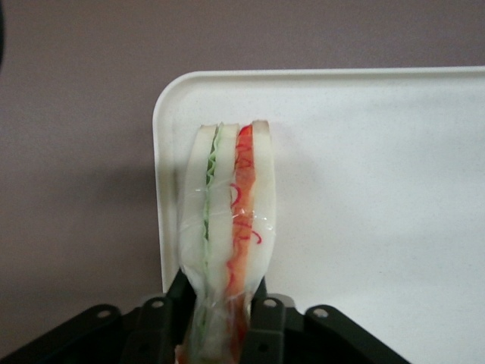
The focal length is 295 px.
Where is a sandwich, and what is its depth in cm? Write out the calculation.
Position in the image: (227, 220)
Opposite edges: (179, 241), (273, 243)
Apparent size = √((273 - 179)² + (243 - 241)²) = 94 px
True size ≈ 4.6 cm
Distance from the camera = focal length × true size / apparent size = 295 × 4.6 / 94 = 14.4 cm
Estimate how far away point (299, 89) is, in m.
0.20
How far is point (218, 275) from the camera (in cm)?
13.1
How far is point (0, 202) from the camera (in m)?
0.22
